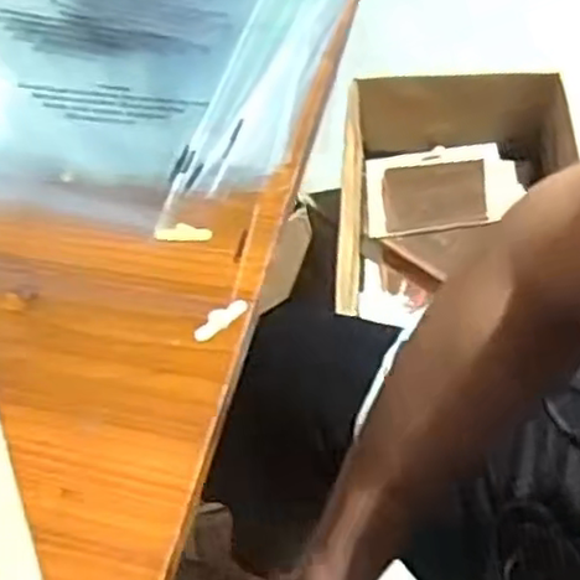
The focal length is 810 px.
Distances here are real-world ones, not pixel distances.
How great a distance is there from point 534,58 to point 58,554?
101.81 inches

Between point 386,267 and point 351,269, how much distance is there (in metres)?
0.050

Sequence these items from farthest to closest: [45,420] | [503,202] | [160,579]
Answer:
[503,202]
[45,420]
[160,579]

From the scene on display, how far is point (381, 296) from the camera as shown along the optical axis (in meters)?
1.107

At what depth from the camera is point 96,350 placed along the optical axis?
1.225 feet

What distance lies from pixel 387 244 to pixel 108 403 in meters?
0.813

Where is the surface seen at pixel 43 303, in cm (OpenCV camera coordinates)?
(-11.8, 0.6, 38.9)

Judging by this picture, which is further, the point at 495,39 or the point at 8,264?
the point at 495,39

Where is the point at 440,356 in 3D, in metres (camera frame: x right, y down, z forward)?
(0.067, 0.029, 0.365)

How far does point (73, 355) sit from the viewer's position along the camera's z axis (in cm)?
37.2

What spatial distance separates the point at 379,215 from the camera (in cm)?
128.7

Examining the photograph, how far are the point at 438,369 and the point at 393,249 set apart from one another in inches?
30.62

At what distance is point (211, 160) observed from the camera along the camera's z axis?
0.423 meters

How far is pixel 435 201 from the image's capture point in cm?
120.0

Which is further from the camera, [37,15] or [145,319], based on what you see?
[37,15]

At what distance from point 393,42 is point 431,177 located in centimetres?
145.0

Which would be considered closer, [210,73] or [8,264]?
[8,264]

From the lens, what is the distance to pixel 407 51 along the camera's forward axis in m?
2.535

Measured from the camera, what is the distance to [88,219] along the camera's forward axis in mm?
416

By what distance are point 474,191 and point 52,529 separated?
97.4cm

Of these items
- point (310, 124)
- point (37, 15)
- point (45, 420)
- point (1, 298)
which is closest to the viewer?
point (45, 420)

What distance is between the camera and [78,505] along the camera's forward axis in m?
0.335

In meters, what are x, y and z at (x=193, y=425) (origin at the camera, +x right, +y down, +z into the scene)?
(-0.041, 0.057, 0.349)
